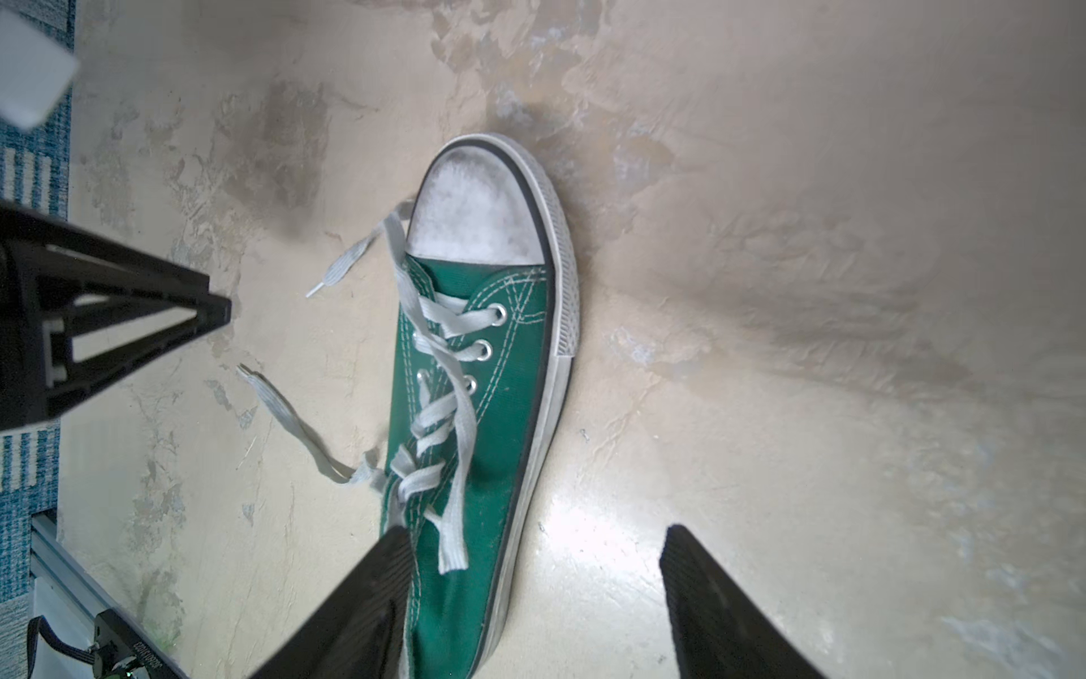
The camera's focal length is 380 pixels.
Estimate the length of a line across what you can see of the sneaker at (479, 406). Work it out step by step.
Actual size ≈ 8.4 cm
Edge pixels: (391, 406), (561, 406)
Apparent size = 561 − 391 = 170 px
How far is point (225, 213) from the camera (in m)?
0.308
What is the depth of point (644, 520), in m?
0.179
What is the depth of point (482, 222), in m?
0.163
